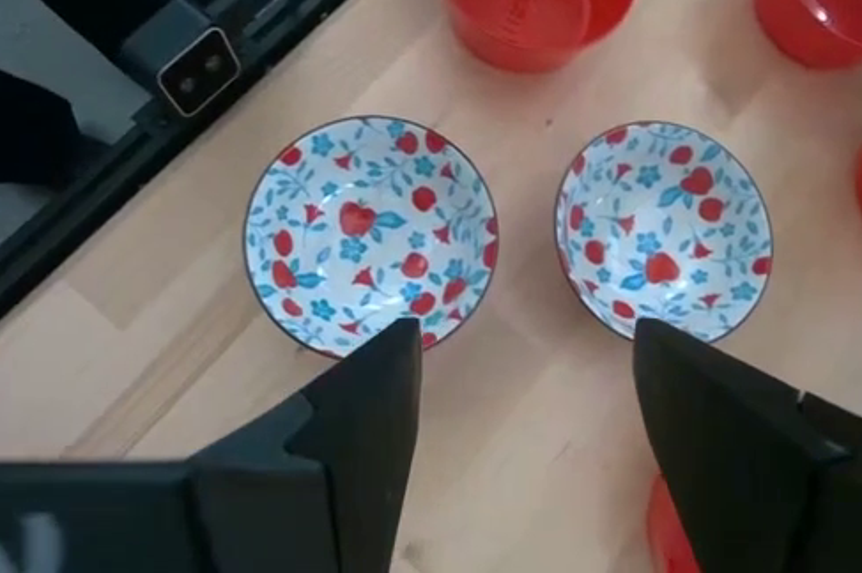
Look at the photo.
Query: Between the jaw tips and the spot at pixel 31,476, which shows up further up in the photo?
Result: the jaw tips
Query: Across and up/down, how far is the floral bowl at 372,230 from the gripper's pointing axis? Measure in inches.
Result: left by 2.4, down by 1.7
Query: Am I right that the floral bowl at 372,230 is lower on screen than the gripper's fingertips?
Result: no
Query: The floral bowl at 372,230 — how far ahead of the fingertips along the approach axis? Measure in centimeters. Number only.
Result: 20.7
